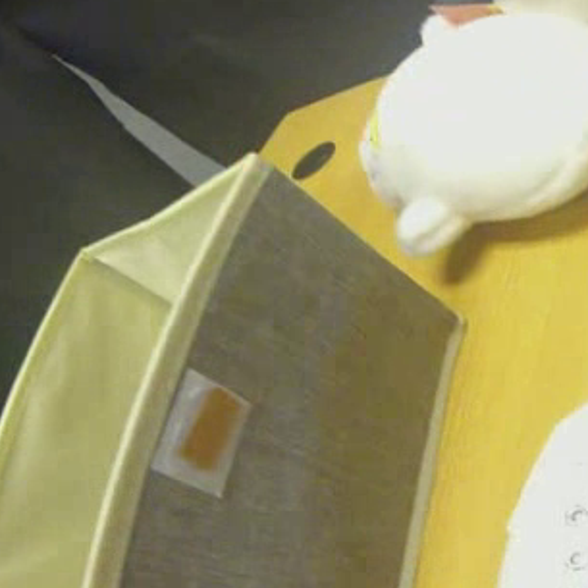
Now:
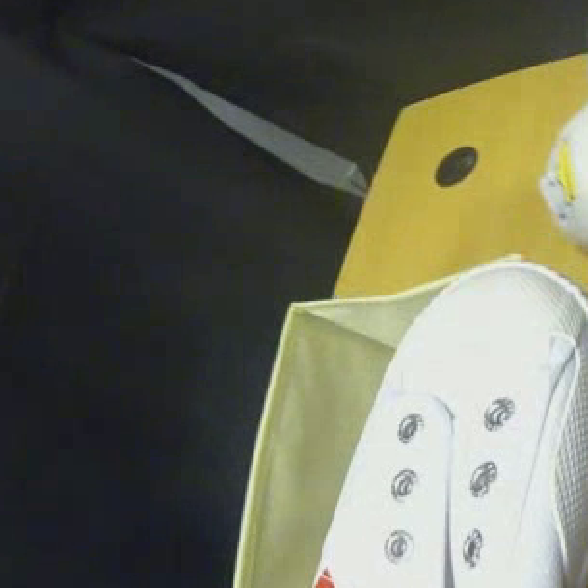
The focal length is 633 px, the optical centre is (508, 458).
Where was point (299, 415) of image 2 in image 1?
[64, 366]
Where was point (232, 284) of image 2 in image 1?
hidden
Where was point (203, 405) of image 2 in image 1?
hidden
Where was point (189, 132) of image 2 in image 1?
[91, 132]
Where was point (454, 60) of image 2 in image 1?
[338, 64]
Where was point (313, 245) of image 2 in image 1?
hidden
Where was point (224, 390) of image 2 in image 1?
hidden
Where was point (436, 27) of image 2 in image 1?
[324, 29]
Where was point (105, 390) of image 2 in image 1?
out of view
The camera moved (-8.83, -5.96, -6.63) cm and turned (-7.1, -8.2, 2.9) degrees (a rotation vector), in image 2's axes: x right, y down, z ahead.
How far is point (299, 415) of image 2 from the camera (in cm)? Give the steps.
In image 1: (64, 366)
Lens distortion: too large to triangulate
Depth ≈ 40.7 cm
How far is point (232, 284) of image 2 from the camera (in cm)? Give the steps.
In image 1: hidden, so can't triangulate
Depth ≈ 97.2 cm
